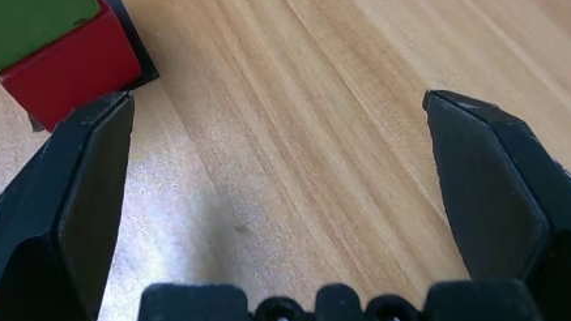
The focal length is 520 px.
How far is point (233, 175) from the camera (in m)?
0.170
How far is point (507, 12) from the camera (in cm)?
19.5
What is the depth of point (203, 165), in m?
0.173
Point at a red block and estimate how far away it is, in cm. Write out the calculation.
Position in the image: (92, 63)
Edge pixels: (28, 111), (121, 29)
Apparent size = √((121 − 28)² + (111 − 29)²) = 124 px
True size ≈ 4.1 cm
Distance from the camera = focal length × true size / apparent size = 520 × 4.1 / 124 = 17.2 cm
